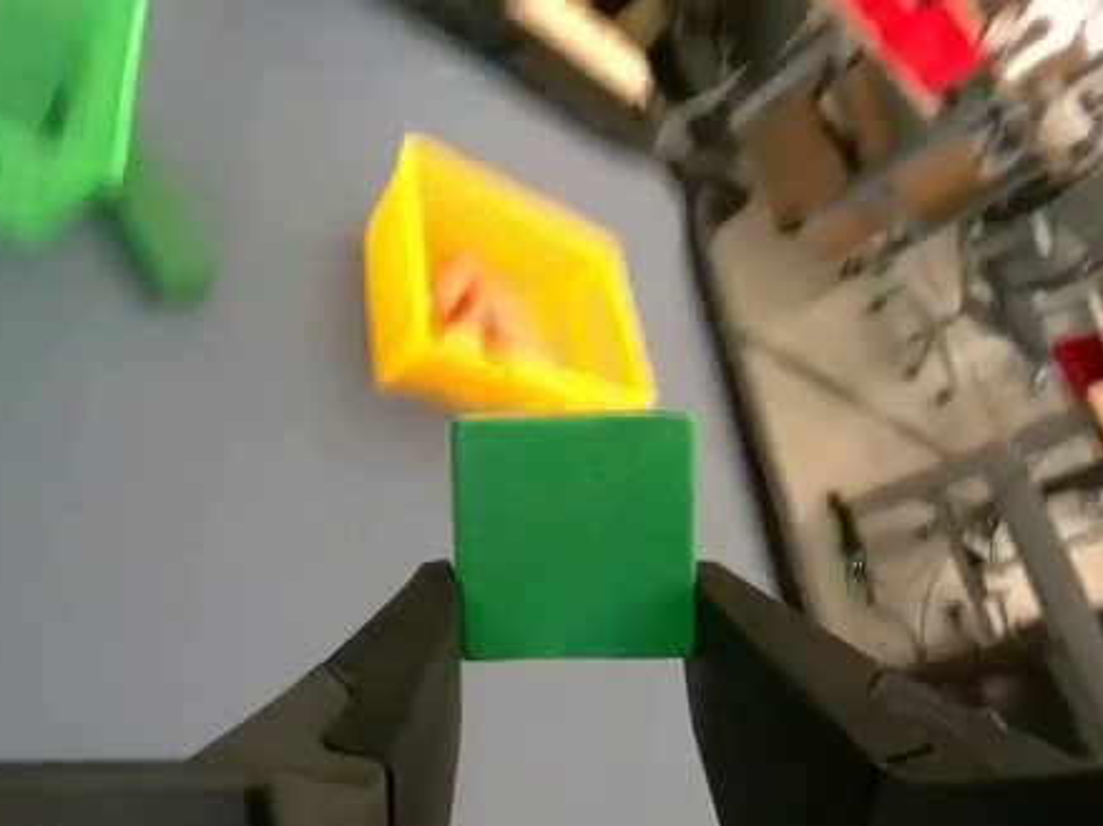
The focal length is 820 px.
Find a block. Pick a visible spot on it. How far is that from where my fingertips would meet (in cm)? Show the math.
Where the fingertips would meet: at (565, 596), depth ≈ 10.9 cm
Block: at (571, 485), depth ≈ 9.7 cm
Ahead = object depth − fingertip depth = 9.7 − 10.9 = -1.2 cm
Right of the fingertips ≈ 0.0 cm
Down from the fingertips ≈ -1.5 cm
Distance = √(ahead² + right² + down²) = √((-1.2)² + 0.0² + (-1.5)²) = 1.9 cm
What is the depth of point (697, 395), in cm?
57.6
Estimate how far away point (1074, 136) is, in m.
3.303
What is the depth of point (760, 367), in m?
2.793
